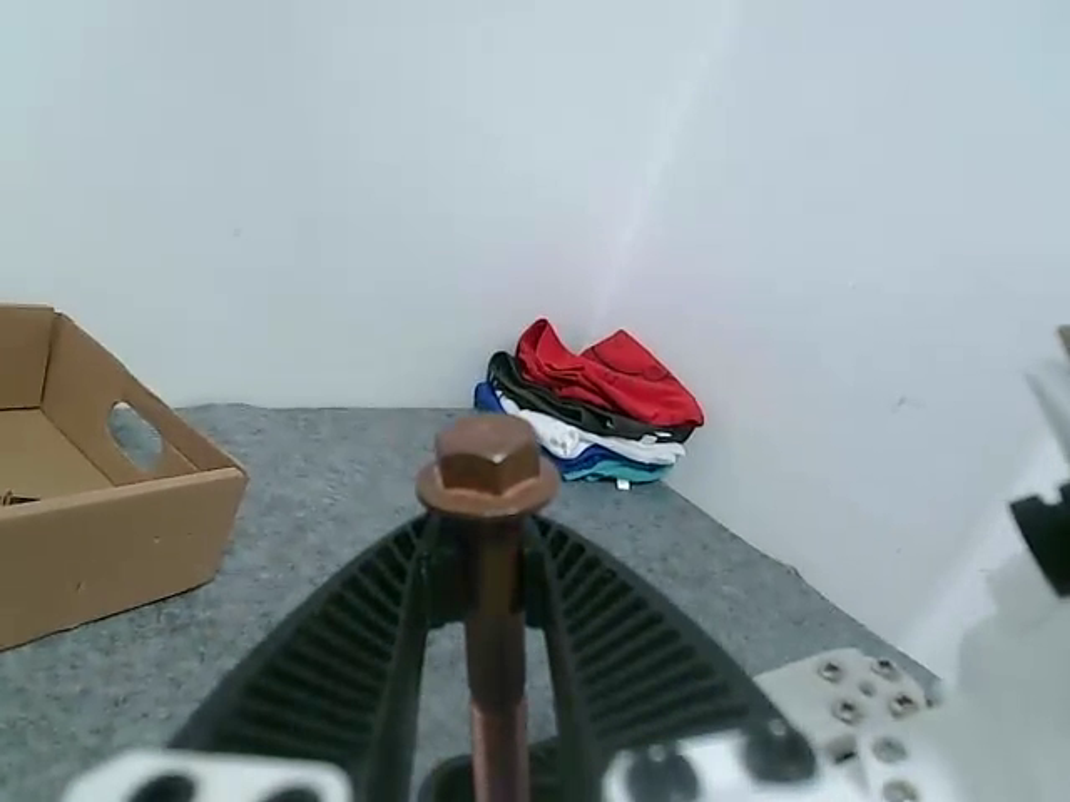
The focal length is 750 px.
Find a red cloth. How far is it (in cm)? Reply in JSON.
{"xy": [619, 376], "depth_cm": 75.6}
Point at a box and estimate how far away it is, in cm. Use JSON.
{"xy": [106, 535], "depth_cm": 31.2}
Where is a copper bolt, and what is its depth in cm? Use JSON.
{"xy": [495, 492], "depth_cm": 11.4}
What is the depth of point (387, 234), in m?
0.592
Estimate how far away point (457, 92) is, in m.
0.576
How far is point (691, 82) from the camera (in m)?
0.757
